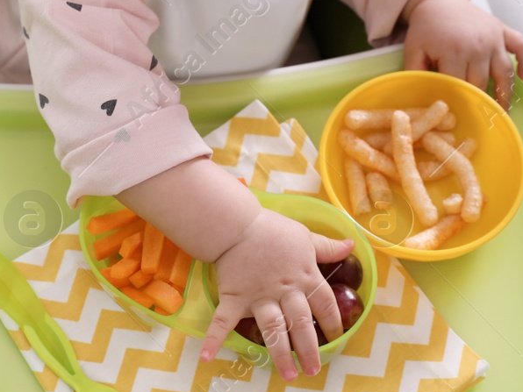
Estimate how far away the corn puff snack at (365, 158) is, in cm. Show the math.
Edges: (339, 137), (399, 176)
Actual size ≈ 5.5 cm
Apparent size = √((399 − 339)² + (176 − 137)²) = 72 px
Focal length ≈ 1030 px
Depth = focal length × actual size / apparent size = 1030 × 5.5 / 72 = 78.7 cm
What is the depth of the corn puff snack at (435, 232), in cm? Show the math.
Edges: (408, 248), (461, 217)
Actual size ≈ 4.5 cm
Apparent size = √((461 − 408)² + (248 − 217)²) = 61 px
Depth = focal length × actual size / apparent size = 1030 × 4.5 / 61 = 76.0 cm
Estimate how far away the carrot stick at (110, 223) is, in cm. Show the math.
Edges: (87, 229), (136, 214)
Actual size ≈ 3.8 cm
Apparent size = √((136 − 87)² + (229 − 214)²) = 51 px
Depth = focal length × actual size / apparent size = 1030 × 3.8 / 51 = 76.7 cm
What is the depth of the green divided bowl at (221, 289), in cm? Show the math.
Edges: (88, 261), (376, 261)
Actual size ≈ 20.8 cm
Apparent size = 376 − 88 = 288 px
Depth = focal length × actual size / apparent size = 1030 × 20.8 / 288 = 74.4 cm
